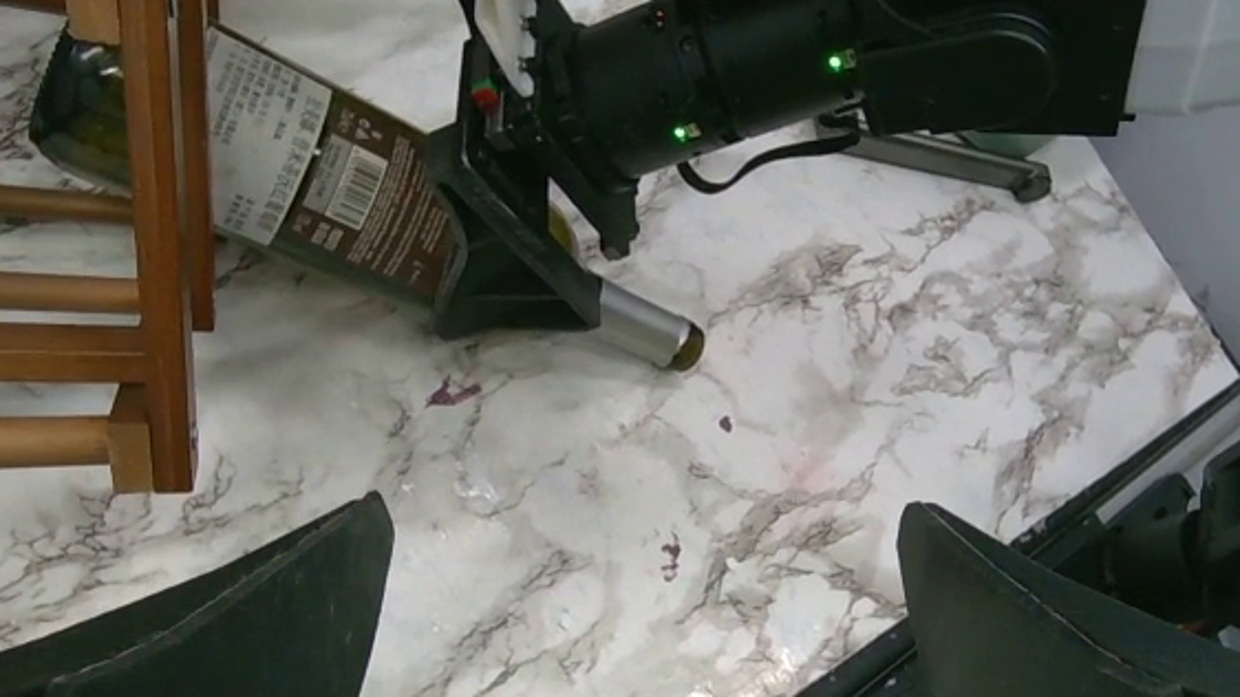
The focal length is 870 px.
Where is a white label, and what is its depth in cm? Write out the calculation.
Position in the image: (265, 104)
Edges: (269, 58), (269, 241)
Size in the image = 241 - 58 = 183 px
Physical size ~ 6.6 cm
Depth = focal length * physical size / size in the image = 870 * 6.6 / 183 = 31.4 cm
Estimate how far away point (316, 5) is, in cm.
46.4
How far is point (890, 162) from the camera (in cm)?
60.2
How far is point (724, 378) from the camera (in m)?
0.487
